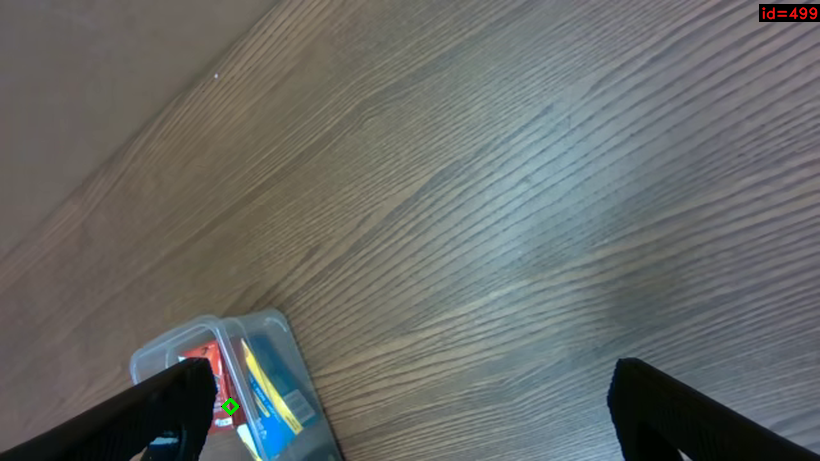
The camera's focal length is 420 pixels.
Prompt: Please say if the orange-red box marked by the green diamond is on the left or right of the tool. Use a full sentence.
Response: For alignment with the orange-red box marked by the green diamond, the direction of travel is left.

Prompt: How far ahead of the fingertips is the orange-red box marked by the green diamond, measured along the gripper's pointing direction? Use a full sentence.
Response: For the fingertips to be even with the orange-red box marked by the green diamond, the arm must advance 23 centimeters.

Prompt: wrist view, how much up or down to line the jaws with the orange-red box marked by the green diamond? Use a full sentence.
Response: Aligning the fingers with the orange-red box marked by the green diamond, as seen in the wrist camera, takes a vertical move of 27 centimeters down.

